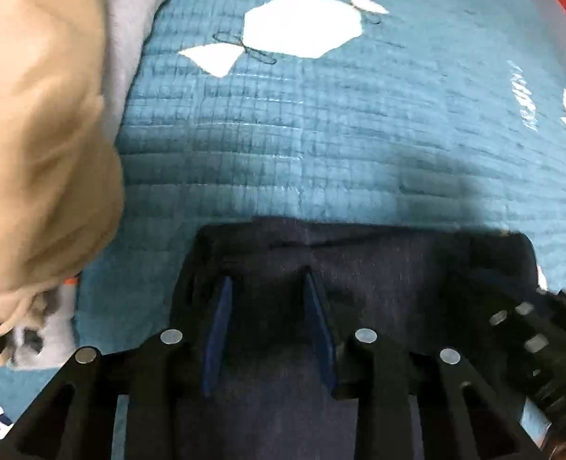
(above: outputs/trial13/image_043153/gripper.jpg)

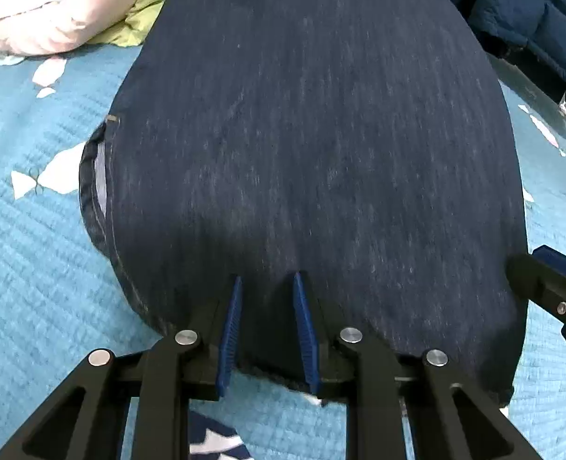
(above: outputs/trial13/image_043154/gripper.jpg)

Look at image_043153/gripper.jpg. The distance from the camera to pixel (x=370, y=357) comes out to seven centimetres.
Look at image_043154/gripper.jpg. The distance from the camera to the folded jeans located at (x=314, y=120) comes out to thirteen centimetres.
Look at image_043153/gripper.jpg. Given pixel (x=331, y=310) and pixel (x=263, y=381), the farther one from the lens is pixel (x=263, y=381).
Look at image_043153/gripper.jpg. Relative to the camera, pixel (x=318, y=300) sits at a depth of ten centimetres.
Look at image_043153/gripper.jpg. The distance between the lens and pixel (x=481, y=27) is twenty-two centimetres.
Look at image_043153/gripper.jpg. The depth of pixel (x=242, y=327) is thirteen centimetres.
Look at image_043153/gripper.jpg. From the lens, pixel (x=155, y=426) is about four centimetres away.
